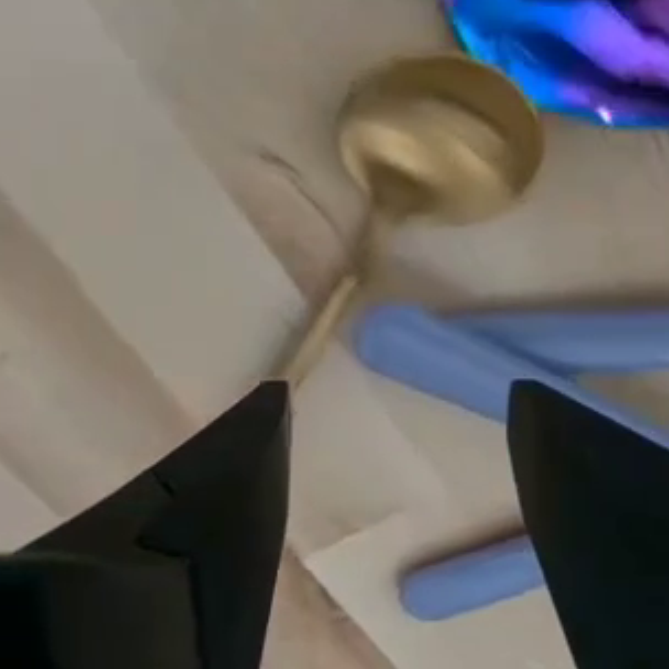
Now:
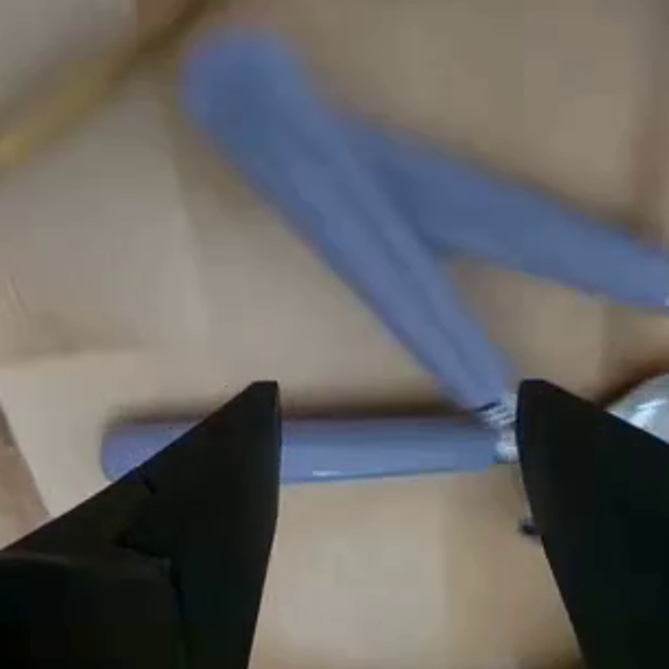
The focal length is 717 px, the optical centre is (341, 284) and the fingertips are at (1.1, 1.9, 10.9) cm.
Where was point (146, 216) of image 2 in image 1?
[365, 427]
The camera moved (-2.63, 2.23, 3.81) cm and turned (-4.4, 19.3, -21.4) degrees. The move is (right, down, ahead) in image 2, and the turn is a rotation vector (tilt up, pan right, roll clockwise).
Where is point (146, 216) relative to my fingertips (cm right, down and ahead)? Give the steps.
Match in image 1: (365, 427)
Lens distortion: small
Without the rotation = (365, 427) rotated by (4.4, -19.3, 21.4) degrees = (76, 330)
Shift in y = 330 − 216 = 114 px
Pixels from centre = 330 − 284 = 46 px
Depth = (focal length × move down − pixels from centre × move ahead) / shift = (717 × 2.23 − 46 × 3.81) / 114 = (1598.91 − 175.26) / 114 = 1423.65 / 114 = 12.5 cm
Right of the camera = (x − centre x) × depth / focal length = (146 − 341) × 12.5 / 717 = -3.4 cm
Down from the camera = (y − centre y) × depth / focal length = (216 − 284) × 12.5 / 717 = -1.2 cm
Offset = (right, down, depth) − fingertips = (-3.4, -1.2, 12.5) − (1.1, 1.9, 10.9) = (-4.5, -3.1, 1.6) cm
Between the fingers? no
